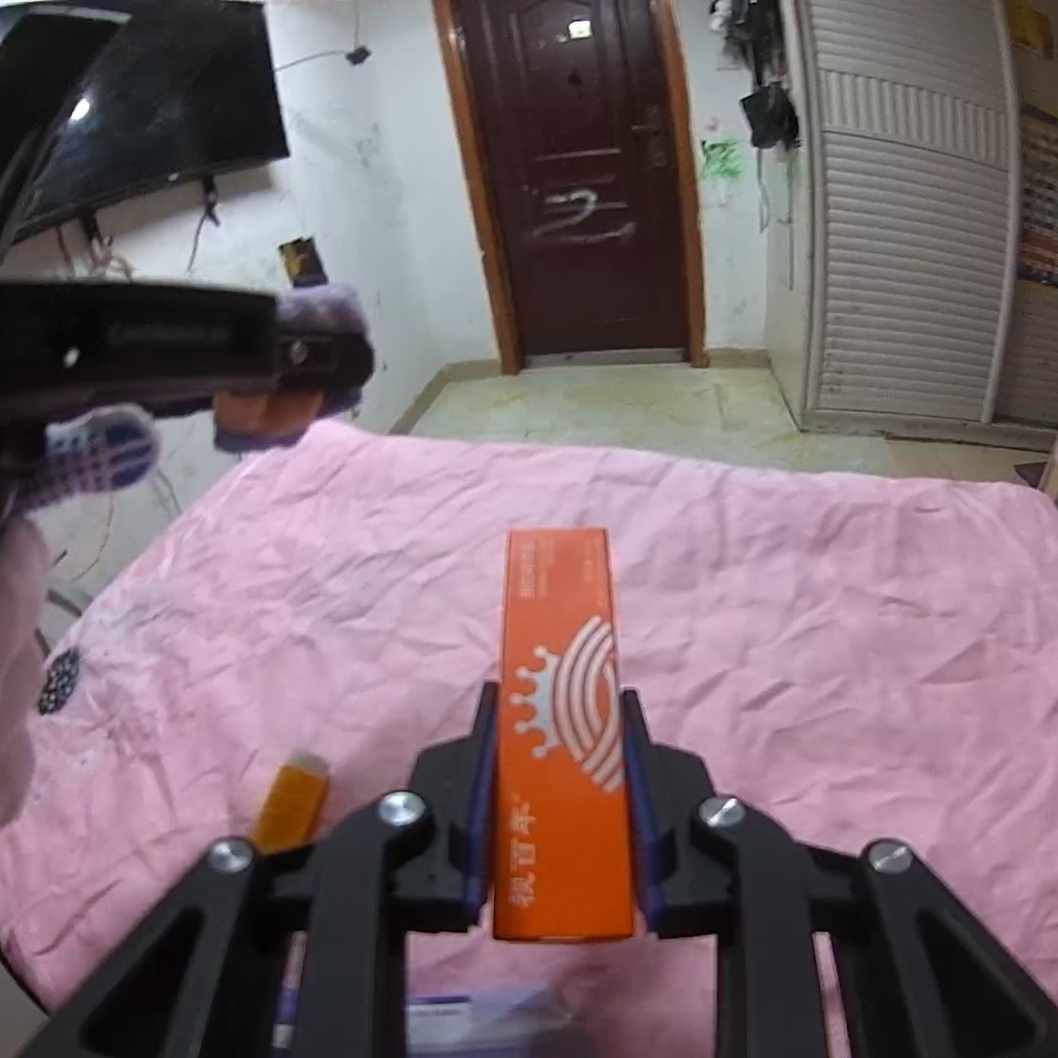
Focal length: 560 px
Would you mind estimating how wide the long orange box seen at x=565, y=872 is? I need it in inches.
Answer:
0.9 in
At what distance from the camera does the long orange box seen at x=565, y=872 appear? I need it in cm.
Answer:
8.8 cm
